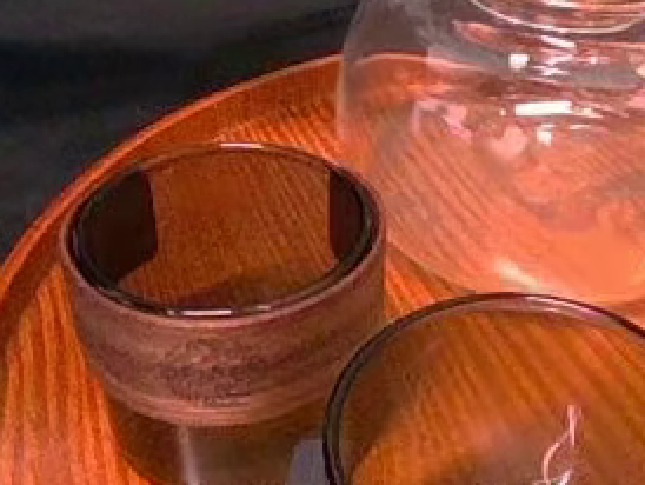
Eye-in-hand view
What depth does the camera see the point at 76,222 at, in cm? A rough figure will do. 22
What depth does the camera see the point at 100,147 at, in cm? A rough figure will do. 37
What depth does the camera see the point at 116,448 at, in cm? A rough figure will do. 24
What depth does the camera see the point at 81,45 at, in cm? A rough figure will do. 44
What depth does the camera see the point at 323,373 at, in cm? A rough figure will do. 20
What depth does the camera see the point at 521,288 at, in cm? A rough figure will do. 26
